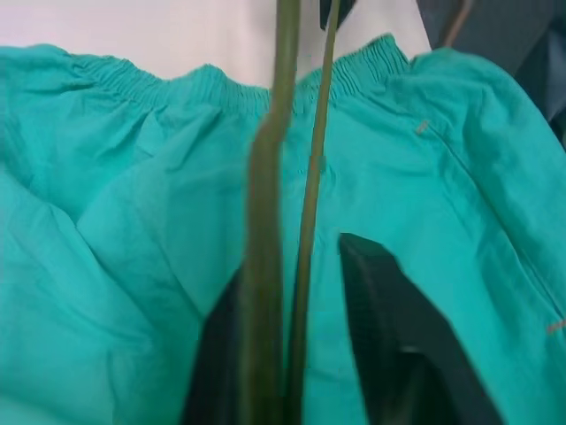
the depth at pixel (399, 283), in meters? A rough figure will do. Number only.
0.07

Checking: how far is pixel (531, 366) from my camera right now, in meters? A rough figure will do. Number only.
0.15

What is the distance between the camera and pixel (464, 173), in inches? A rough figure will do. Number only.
8

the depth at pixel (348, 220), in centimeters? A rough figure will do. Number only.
17

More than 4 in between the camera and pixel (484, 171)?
Yep.

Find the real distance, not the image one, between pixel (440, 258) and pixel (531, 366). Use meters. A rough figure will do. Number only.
0.06

